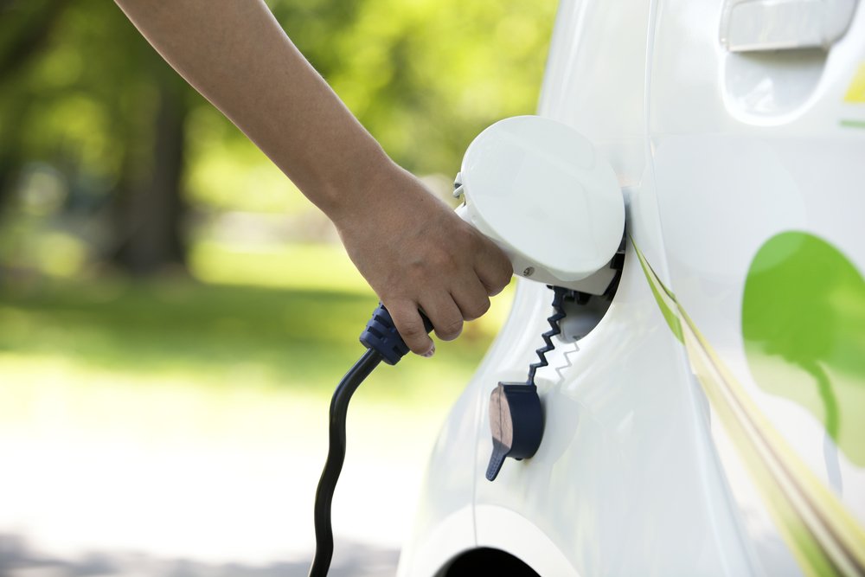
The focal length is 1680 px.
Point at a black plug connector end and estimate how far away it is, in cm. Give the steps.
Pixel: (387, 336)
Endpoints: (366, 326), (407, 345)
Size in pixels = √((407 − 366)² + (345 − 326)²) = 45 px
Physical size ≈ 3.8 cm
Distance from the camera = focal length × physical size ÷ size in pixels = 1680 × 3.8 ÷ 45 = 141.9 cm
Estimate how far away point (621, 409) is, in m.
1.25
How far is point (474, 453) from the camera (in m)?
1.49
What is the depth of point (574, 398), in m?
1.30
